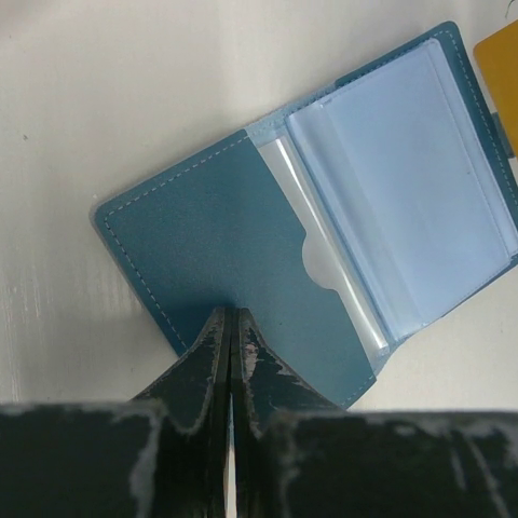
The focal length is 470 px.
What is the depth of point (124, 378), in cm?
14.2
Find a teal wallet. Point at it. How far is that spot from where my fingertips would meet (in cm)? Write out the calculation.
Where the fingertips would meet: at (232, 318), depth ≈ 14.9 cm
Teal wallet: at (337, 221), depth ≈ 17.4 cm
Forward = object depth − fingertip depth = 17.4 − 14.9 = 2.5 cm
Right of the fingertips ≈ 3.9 cm
Down from the fingertips ≈ -3.3 cm
Distance = √(forward² + right² + down²) = √(2.5² + 3.9² + (-3.3)²) = 5.7 cm
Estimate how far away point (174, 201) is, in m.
0.15
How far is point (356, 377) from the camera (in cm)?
17.5
